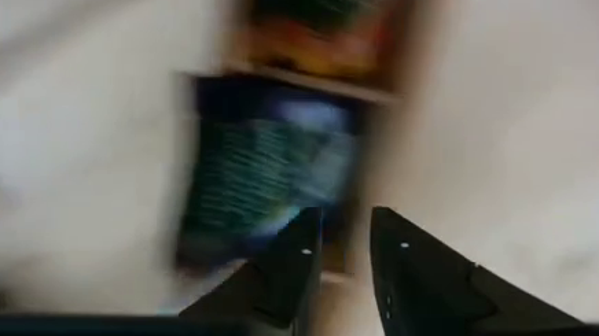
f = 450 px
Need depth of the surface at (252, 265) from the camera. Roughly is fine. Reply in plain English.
In camera coordinates, the surface at (252, 265) has a depth of 3 inches.
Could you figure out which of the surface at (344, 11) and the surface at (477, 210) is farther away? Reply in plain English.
Of the surface at (344, 11) and the surface at (477, 210), the more remote from the camera is the surface at (477, 210).
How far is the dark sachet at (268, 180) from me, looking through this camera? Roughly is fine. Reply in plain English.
Seen from the camera, the dark sachet at (268, 180) lies at a depth of 7 inches.
